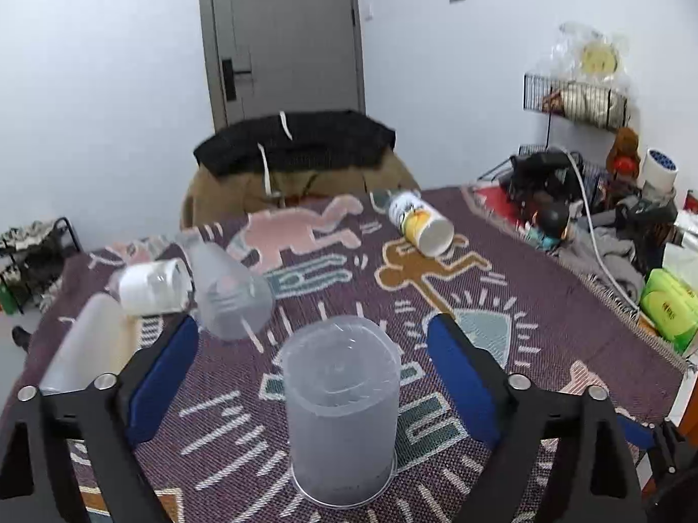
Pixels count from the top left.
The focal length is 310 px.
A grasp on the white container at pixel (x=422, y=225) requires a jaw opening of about 6.0 centimetres.
